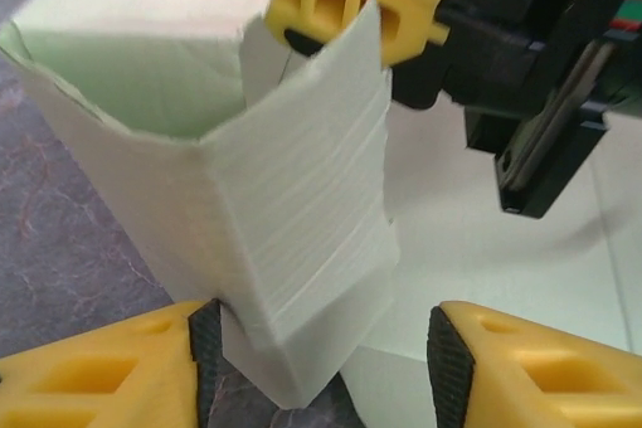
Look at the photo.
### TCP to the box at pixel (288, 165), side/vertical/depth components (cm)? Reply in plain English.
Approximately 0.6 cm to the left, 3.4 cm up and 0.1 cm forward.

